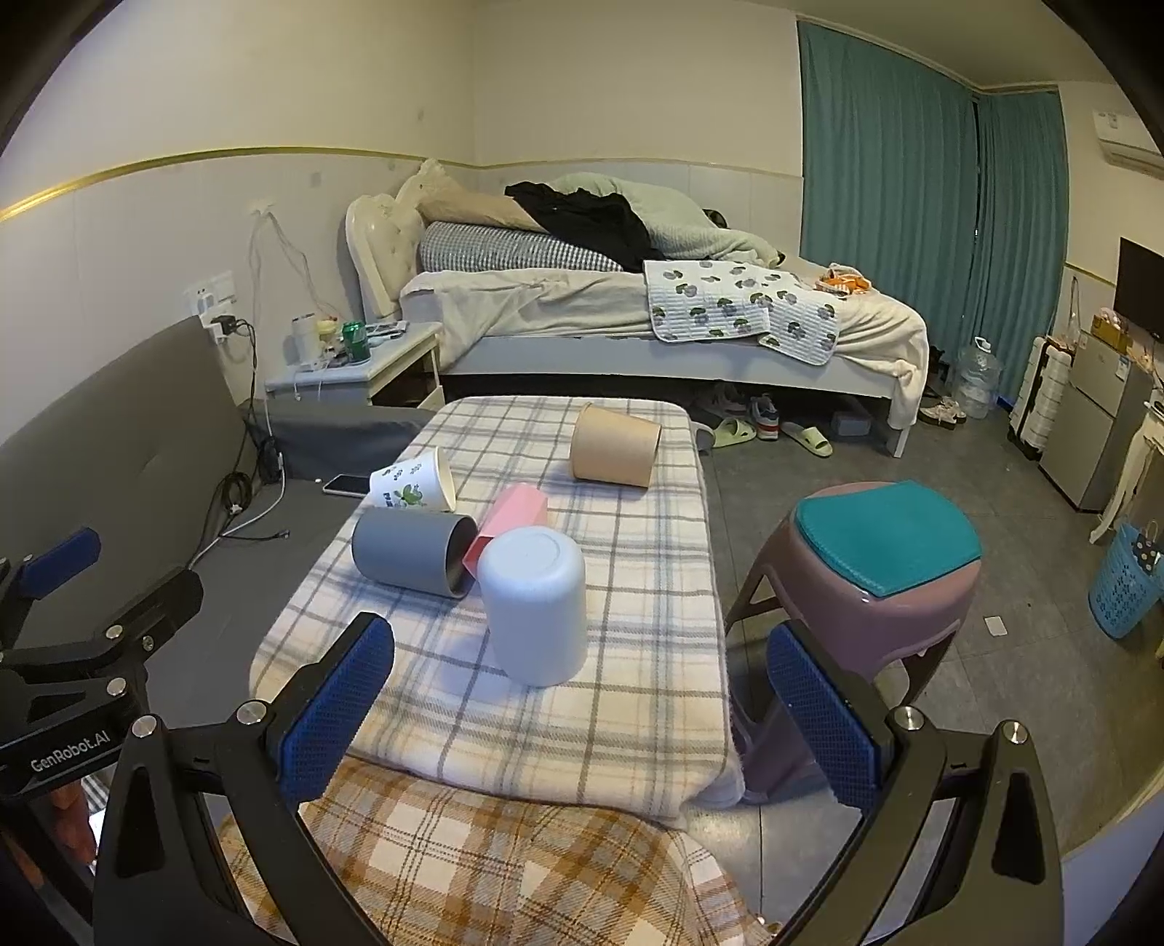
Width-wise, the beige cup at (x=612, y=448) comes in at 8.9 cm.
Depth comparison of the pink cup at (x=519, y=507) and the beige cup at (x=612, y=448): the farther is the beige cup.
